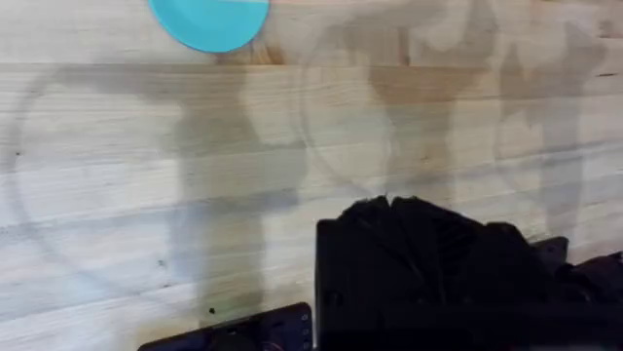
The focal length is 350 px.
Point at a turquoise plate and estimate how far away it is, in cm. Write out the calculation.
Pixel: (215, 25)
Endpoints: (163, 26), (261, 26)
Apparent size = 261 - 163 = 98 px
Physical size: about 9.3 cm
Depth = focal length * physical size / apparent size = 350 * 9.3 / 98 = 33.2 cm
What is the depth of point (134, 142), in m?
0.344
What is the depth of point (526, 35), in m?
0.508
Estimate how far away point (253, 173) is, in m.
0.394
